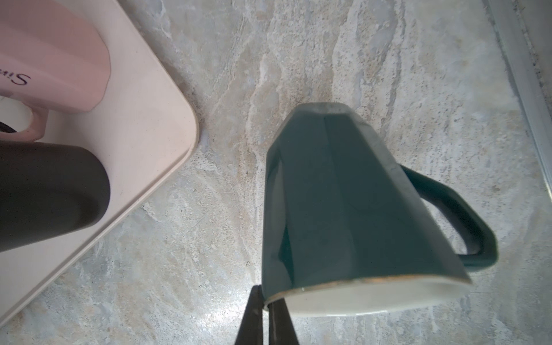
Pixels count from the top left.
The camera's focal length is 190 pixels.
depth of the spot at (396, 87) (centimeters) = 17.0
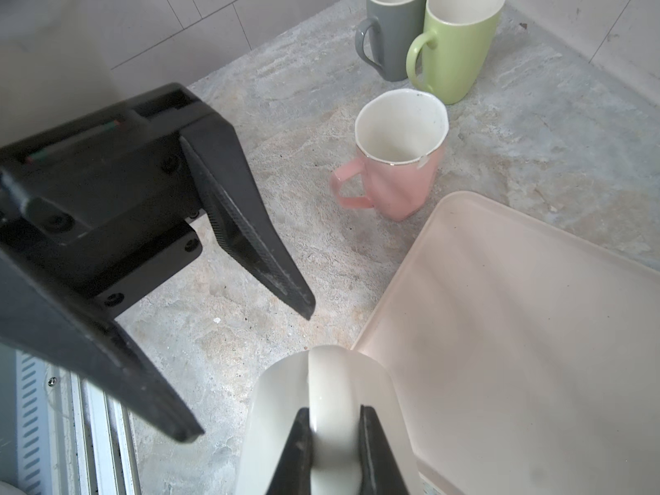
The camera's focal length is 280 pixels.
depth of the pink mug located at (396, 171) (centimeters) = 25.9
